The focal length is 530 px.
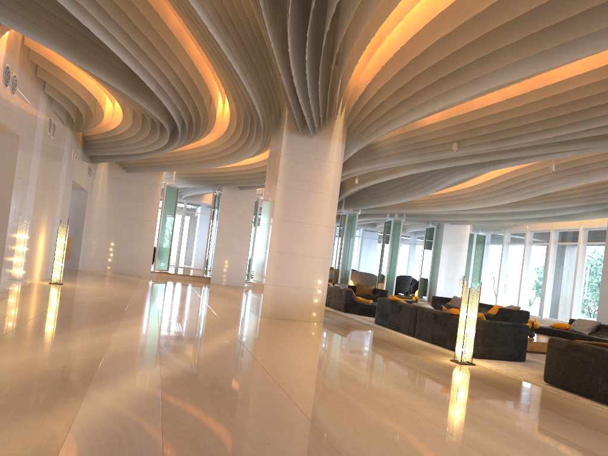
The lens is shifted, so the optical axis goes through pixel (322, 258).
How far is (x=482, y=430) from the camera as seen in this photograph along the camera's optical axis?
13.0 feet

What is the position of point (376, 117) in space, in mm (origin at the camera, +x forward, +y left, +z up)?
(8845, -915, 2371)

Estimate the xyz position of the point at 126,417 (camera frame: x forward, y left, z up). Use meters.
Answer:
(3.26, 1.21, -0.99)

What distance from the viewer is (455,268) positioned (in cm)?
2208

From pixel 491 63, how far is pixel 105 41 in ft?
15.4

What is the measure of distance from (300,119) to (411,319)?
13.6 ft

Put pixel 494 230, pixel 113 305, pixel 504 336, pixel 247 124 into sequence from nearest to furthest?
1. pixel 504 336
2. pixel 113 305
3. pixel 247 124
4. pixel 494 230

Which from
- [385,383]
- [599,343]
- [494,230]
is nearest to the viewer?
[385,383]

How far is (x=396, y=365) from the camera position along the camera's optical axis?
641cm

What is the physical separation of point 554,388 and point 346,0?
515 cm

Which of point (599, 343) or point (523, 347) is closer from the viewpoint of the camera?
point (599, 343)

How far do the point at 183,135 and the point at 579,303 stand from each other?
14.0m

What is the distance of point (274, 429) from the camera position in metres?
3.39

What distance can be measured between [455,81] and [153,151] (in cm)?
986

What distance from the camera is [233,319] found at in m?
8.98

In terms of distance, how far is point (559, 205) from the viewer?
14481 mm

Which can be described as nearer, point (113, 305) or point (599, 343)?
point (599, 343)

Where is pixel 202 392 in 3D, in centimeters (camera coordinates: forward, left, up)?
(406, 92, -104)

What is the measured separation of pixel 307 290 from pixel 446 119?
4.04m

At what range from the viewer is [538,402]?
206 inches

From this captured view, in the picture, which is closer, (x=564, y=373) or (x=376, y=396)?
(x=376, y=396)

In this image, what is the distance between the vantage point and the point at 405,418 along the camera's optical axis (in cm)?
404

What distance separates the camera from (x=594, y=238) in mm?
17684
